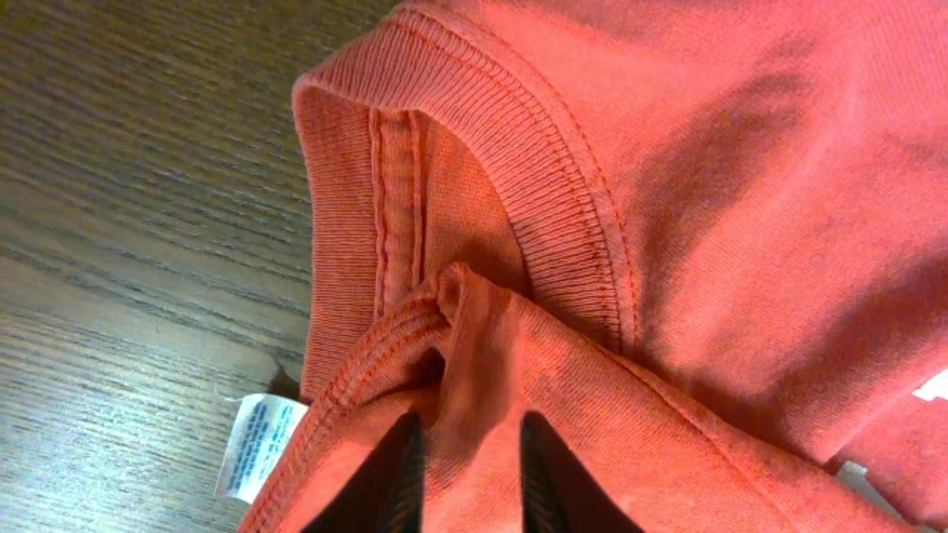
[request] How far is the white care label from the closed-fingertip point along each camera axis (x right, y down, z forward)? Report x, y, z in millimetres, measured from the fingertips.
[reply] (-53, 11, 27)
